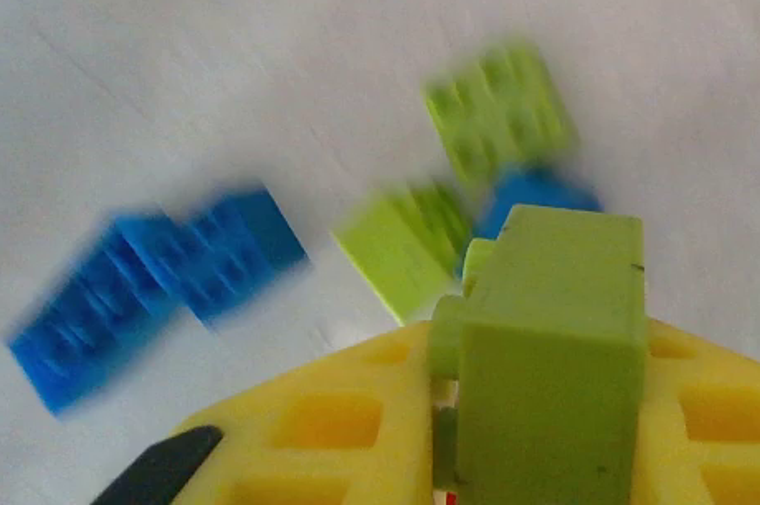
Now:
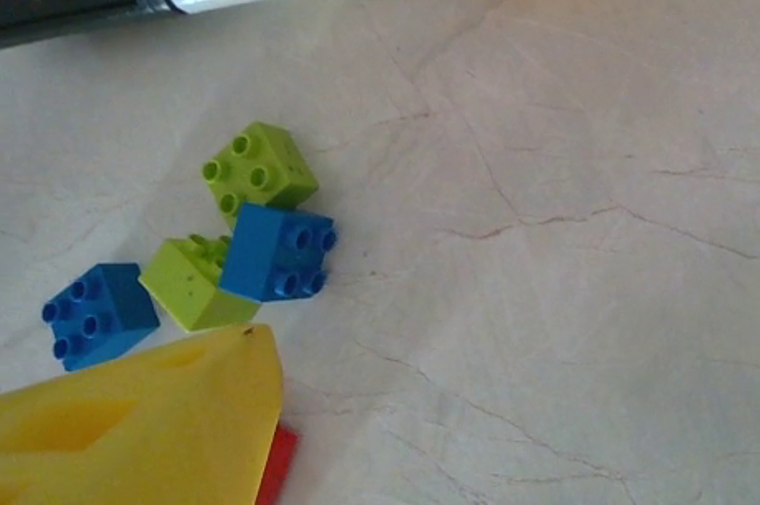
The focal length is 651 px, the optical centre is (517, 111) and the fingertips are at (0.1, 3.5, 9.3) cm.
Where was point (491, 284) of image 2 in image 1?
out of view
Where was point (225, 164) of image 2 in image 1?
[465, 95]
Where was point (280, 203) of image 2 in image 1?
[535, 167]
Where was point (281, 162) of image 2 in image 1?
[551, 110]
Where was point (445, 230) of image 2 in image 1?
out of view
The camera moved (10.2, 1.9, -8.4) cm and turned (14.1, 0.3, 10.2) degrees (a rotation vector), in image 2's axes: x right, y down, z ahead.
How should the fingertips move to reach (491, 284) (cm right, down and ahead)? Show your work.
In image 1: out of view, so can't triangulate
Estimated depth ≈ 23.2 cm
Right of the camera = (x - centre x) * depth / focal length = (491 - 517) * 23.2 / 651 = -0.9 cm
Down from the camera = (y - centre y) * depth / focal length = (284 - 111) * 23.2 / 651 = 6.2 cm
Offset = (right, down, depth) - fingertips = (-0.9, 6.2, 23.2) - (0.1, 3.5, 9.3) = (-1.0, 2.7, 13.9) cm
Is that point where the fingertips would close? no
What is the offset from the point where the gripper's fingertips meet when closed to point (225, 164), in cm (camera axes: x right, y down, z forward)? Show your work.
In image 1: (465, 95)
Lens distortion: small
With the camera's turn undone = (465, 95) rotated by (-14.1, -0.3, -10.2) degrees = (473, 267)
Shift in x = 473 - 225 = 248 px
Pixels from centre = 473 - 517 = -44 px
Depth = (focal length * move right - pixels from centre * move ahead) / shift = (651 * 10.2 - (-44) * (-8.4)) / 248 = (6640.2 - 369.6) / 248 = 6270.6 / 248 = 25.3 cm
Right of the camera = (x - centre x) * depth / focal length = (225 - 517) * 25.3 / 651 = -11.3 cm
Down from the camera = (y - centre y) * depth / focal length = (164 - 111) * 25.3 / 651 = 2.1 cm
Offset = (right, down, depth) - fingertips = (-11.3, 2.1, 25.3) - (0.1, 3.5, 9.3) = (-11.4, -1.4, 16.0) cm
Is that point where the fingertips would close? no
